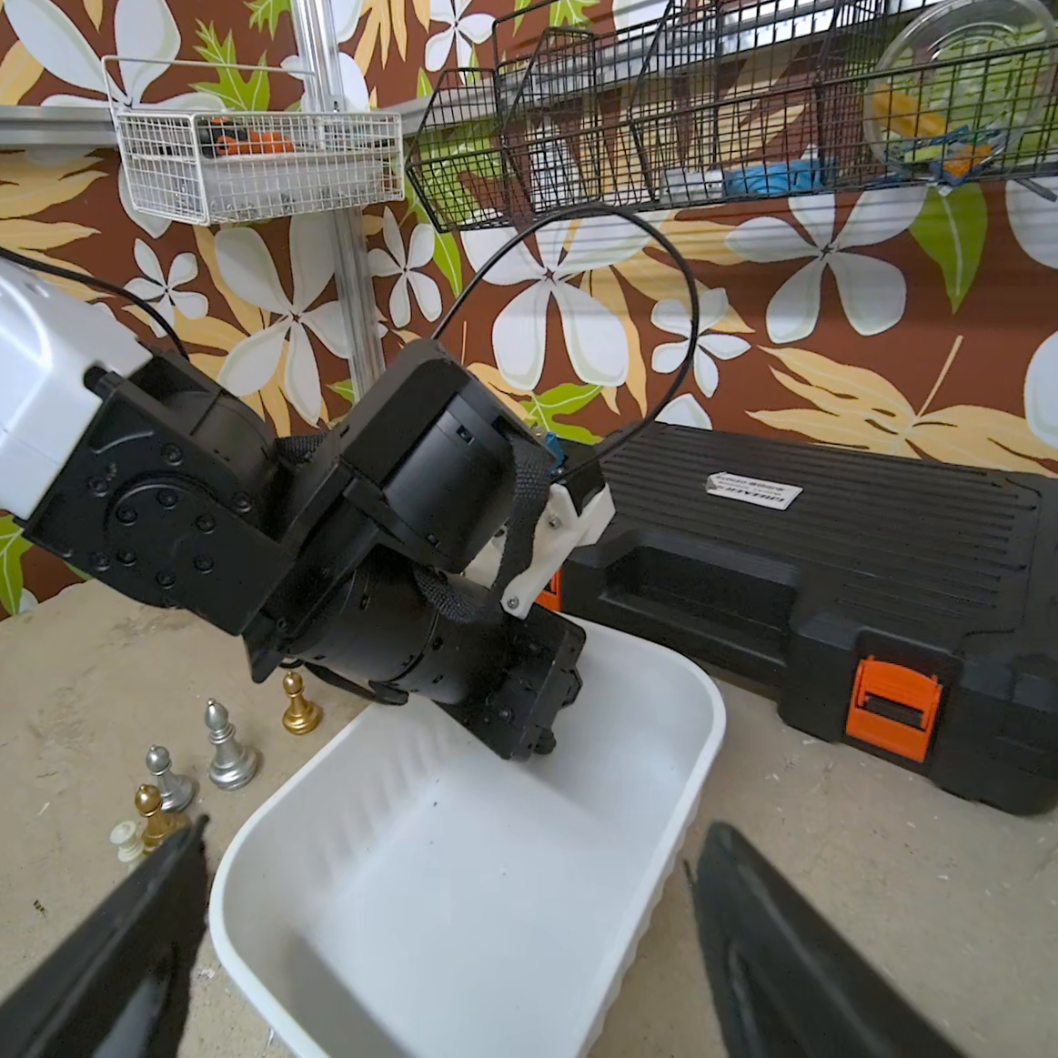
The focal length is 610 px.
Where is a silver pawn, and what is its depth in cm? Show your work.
Pixel: (175, 787)
Endpoints: (160, 746), (183, 808)
Size in pixels = √((183 - 160)² + (808 - 746)²) = 66 px
Real size ≈ 4.0 cm
Depth = focal length × real size / size in pixels = 610 × 4.0 / 66 = 37.0 cm
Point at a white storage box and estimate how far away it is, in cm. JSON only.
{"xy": [442, 885], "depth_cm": 31.0}
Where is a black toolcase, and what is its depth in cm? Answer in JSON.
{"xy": [897, 593], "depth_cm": 35.0}
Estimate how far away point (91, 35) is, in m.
0.59
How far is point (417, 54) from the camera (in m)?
0.69
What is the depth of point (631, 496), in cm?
49.6
